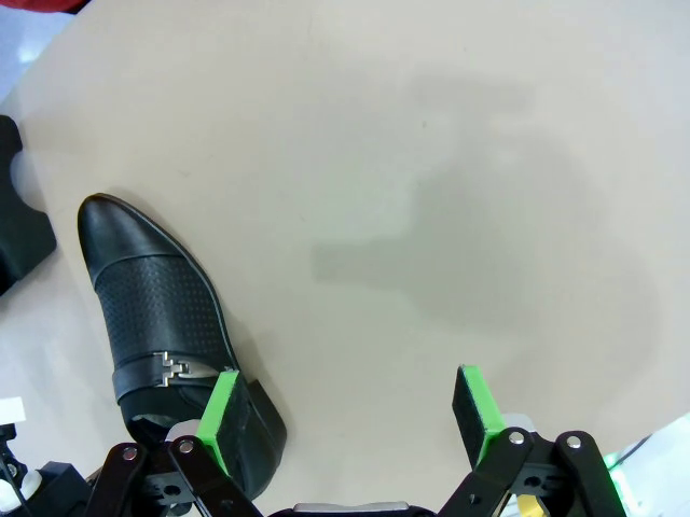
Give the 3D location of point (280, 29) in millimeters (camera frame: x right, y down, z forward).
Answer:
(-45, -167, 239)

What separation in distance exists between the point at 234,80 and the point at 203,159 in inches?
2.52

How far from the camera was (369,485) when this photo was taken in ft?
1.087

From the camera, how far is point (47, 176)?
30.3cm

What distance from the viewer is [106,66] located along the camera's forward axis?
0.265 m

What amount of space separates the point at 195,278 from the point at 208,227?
40 mm

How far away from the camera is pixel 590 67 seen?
8.28 inches

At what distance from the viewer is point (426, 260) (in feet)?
0.877

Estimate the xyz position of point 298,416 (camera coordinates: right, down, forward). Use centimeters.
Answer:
(-4.0, 12.9, 32.1)

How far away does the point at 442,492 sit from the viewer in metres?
0.321

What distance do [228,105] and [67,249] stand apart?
0.222m

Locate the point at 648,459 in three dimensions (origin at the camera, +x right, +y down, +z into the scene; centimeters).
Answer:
(40.9, 25.9, 36.3)

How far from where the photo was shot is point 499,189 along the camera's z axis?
246 mm

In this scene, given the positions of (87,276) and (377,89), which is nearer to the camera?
(377,89)

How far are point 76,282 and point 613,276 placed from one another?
0.477m

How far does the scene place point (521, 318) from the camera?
0.266 m

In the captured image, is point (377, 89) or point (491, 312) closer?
point (377, 89)

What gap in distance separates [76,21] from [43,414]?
497mm

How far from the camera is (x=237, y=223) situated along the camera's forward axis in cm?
28.3

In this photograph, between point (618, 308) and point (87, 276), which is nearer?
point (618, 308)

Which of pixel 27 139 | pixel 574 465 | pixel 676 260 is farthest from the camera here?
pixel 27 139

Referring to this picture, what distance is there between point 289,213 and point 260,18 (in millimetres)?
147

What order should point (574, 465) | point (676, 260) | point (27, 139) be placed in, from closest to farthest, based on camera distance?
point (574, 465) → point (676, 260) → point (27, 139)
